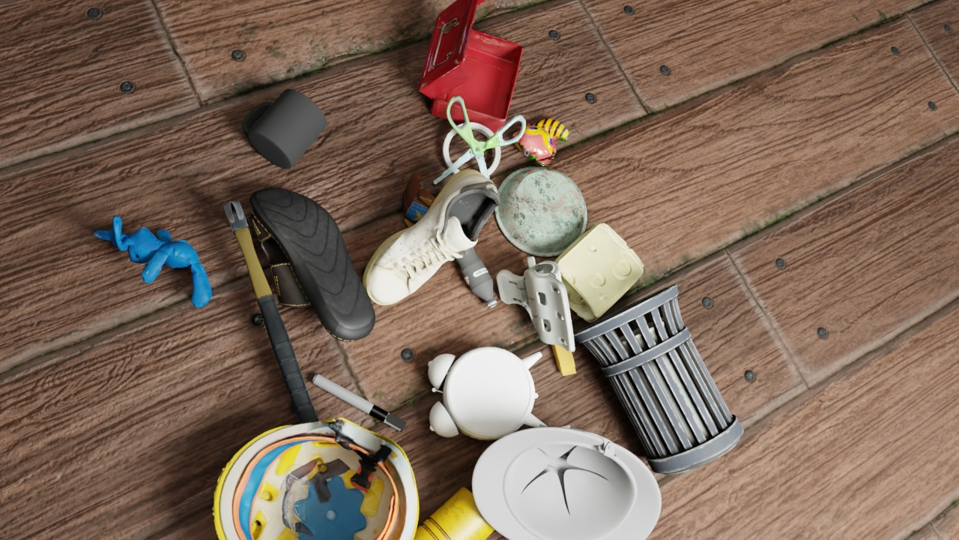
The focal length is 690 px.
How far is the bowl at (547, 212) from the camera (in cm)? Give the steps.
Edge pixels: (494, 212), (587, 212)
True span: about 14.6 cm
Apparent span = 587 - 494 = 93 px
Distance = focal length * true span / apparent span = 690 * 14.6 / 93 = 108.3 cm
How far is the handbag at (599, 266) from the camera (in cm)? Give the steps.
Edge pixels: (631, 248), (570, 308)
True span: about 13.0 cm
Apparent span = sqrt((631 - 570)^2 + (308 - 248)^2) = 86 px
Distance = focal length * true span / apparent span = 690 * 13.0 / 86 = 104.3 cm
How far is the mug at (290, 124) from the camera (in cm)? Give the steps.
Edge pixels: (309, 98), (259, 154)
True span: about 11.0 cm
Apparent span = sqrt((309 - 259)^2 + (154 - 98)^2) = 75 px
Distance = focal length * true span / apparent span = 690 * 11.0 / 75 = 101.2 cm
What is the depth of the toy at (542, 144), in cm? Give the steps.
Edge pixels: (556, 119), (527, 157)
True span: about 7.7 cm
Apparent span = sqrt((556 - 527)^2 + (157 - 119)^2) = 48 px
Distance = focal length * true span / apparent span = 690 * 7.7 / 48 = 110.7 cm
